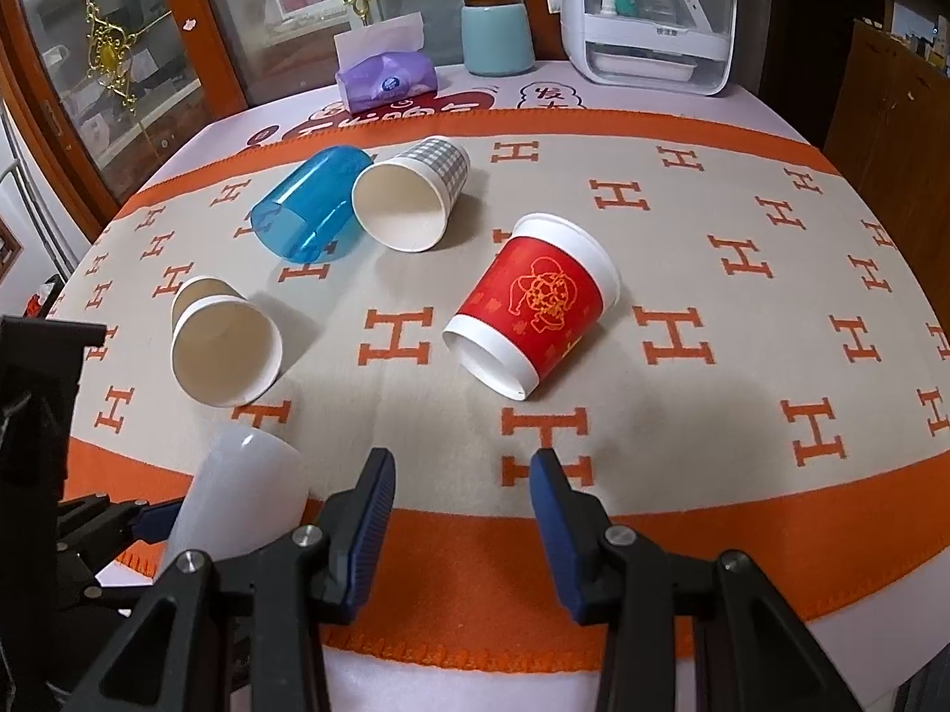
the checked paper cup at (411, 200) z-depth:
0.265 metres
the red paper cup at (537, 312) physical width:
0.058 metres
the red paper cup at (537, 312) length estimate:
0.096 metres
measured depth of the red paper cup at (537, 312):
0.177 metres
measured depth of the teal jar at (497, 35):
0.456 metres
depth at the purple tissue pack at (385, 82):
0.459 metres
